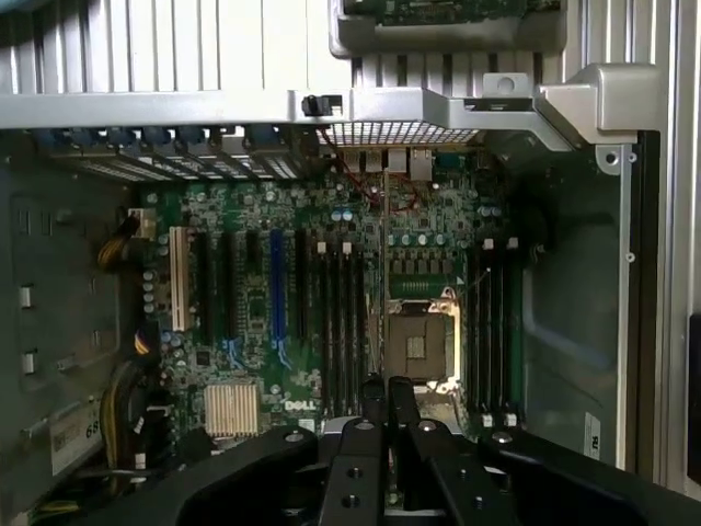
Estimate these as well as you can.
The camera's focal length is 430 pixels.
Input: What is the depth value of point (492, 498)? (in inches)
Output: 3.0 in
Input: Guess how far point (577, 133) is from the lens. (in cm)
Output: 21.8 cm
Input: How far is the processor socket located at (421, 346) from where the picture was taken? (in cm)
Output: 36.9 cm
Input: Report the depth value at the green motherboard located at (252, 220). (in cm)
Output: 36.6 cm
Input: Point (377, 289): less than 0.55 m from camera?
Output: yes
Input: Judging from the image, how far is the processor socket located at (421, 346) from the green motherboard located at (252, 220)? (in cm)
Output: 17.9 cm
